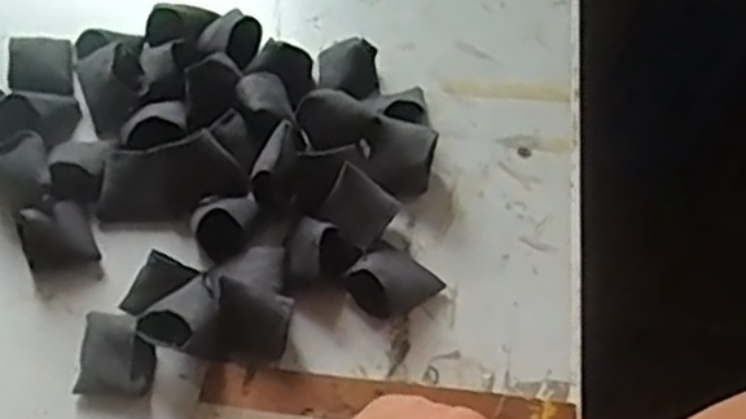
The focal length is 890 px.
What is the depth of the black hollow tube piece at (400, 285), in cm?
44.7
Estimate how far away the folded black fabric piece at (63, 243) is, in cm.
45.4
